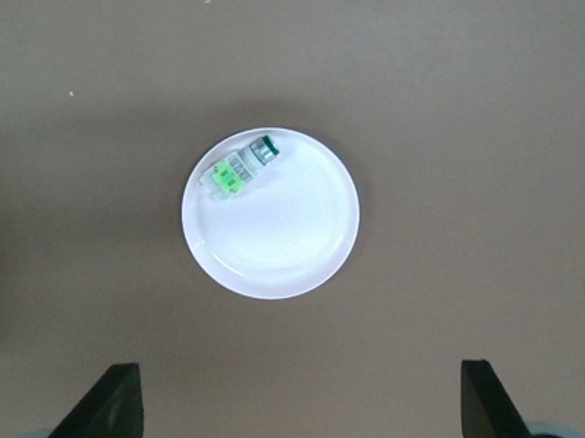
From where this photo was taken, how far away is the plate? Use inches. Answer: 23.0 inches.
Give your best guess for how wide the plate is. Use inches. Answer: 7.2 inches.
